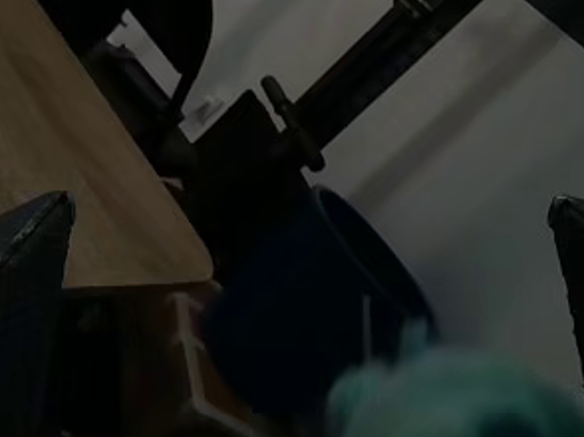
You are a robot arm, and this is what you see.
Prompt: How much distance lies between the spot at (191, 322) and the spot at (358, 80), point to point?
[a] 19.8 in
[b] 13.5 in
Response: a

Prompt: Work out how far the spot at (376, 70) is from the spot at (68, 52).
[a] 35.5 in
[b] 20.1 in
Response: a

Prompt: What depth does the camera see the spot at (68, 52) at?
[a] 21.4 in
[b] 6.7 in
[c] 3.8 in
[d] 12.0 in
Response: a

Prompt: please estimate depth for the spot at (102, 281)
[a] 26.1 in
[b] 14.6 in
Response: b

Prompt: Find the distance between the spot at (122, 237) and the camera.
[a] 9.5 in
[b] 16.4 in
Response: b

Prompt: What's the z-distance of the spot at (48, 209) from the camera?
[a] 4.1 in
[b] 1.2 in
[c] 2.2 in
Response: a

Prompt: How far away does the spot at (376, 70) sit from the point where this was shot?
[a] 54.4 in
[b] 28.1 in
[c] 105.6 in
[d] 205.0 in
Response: a

